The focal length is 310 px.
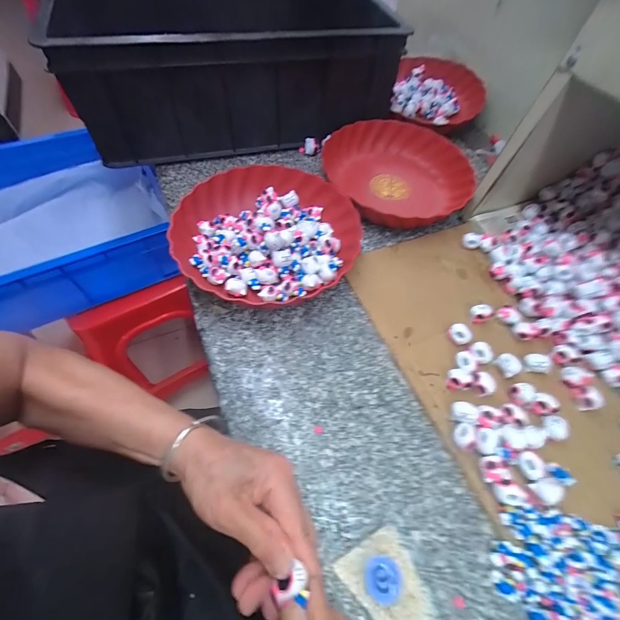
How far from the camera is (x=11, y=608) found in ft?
0.48

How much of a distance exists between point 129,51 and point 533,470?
0.70 meters

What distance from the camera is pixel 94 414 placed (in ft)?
0.84

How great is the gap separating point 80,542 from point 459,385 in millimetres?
342

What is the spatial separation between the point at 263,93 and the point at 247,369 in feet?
1.41

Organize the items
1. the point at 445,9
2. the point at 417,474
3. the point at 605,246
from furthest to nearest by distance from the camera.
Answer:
the point at 445,9 > the point at 605,246 > the point at 417,474

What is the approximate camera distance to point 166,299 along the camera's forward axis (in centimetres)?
71.9

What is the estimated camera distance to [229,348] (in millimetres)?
369

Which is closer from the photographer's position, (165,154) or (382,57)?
(382,57)

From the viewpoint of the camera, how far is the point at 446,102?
627mm

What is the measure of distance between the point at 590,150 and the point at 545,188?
7.2cm

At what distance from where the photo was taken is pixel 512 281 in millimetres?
412

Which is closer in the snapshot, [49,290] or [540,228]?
[540,228]

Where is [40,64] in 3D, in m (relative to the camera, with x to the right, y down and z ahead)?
(-1.693, -1.538, 1.933)

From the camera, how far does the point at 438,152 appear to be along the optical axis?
1.746 feet

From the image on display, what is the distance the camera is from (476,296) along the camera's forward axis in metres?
0.42

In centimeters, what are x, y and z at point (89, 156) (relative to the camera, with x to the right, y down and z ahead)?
(-56.6, -39.4, 79.0)

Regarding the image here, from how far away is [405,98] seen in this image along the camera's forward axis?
635 millimetres

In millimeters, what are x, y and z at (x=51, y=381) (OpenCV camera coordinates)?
(-217, 60, 259)

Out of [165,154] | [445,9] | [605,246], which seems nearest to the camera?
[605,246]

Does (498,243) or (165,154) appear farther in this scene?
(165,154)

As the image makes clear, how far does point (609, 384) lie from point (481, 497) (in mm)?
213

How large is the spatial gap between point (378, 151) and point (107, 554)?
639 millimetres
